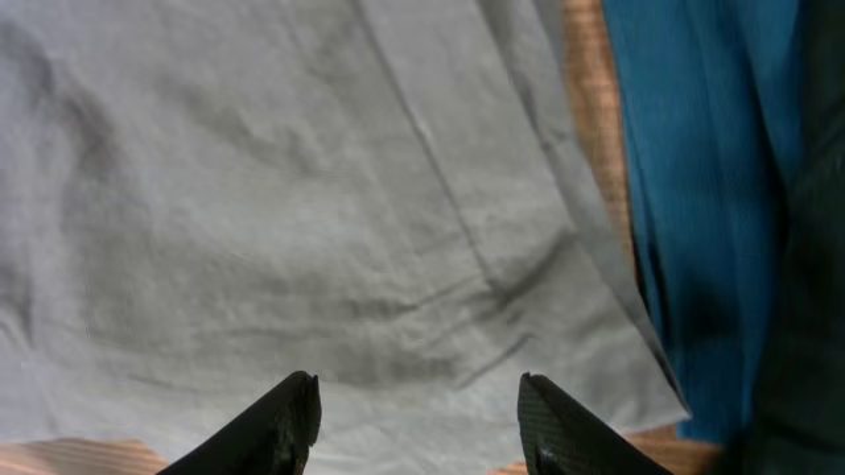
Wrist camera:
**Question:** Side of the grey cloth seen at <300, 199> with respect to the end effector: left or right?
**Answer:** left

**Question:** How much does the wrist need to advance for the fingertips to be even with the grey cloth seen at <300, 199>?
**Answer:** 8.1 cm

